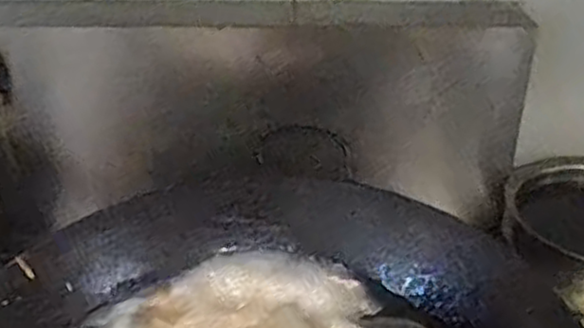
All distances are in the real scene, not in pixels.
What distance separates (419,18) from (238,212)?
45.0 centimetres

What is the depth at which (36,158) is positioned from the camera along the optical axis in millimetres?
1170

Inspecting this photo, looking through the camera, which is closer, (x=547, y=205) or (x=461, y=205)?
(x=547, y=205)

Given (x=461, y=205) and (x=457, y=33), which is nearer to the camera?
(x=457, y=33)

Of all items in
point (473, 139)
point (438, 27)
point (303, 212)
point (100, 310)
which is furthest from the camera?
point (473, 139)

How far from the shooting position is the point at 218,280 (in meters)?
0.911

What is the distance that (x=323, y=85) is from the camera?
4.093 ft

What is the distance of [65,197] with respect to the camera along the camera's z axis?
1.210 metres

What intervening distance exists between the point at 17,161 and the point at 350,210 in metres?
0.524

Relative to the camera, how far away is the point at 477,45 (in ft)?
3.905

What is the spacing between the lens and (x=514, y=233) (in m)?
1.230

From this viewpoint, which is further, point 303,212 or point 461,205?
point 461,205

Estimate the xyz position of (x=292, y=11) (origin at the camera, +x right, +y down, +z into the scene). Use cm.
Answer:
(0.1, -24.1, 118.1)

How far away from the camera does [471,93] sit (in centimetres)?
125.4

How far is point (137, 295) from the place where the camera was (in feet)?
2.925

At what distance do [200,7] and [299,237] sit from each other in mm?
433

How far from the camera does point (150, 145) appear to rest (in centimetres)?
121.7

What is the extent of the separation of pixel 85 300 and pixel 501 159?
2.522ft

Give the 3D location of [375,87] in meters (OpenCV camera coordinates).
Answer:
(0.142, -0.129, 1.261)

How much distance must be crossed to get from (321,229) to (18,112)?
20.00 inches

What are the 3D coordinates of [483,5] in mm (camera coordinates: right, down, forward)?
(294, -244, 1139)

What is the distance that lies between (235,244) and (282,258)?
2.45 inches

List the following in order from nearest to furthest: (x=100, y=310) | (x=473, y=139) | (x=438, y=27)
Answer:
(x=100, y=310) → (x=438, y=27) → (x=473, y=139)
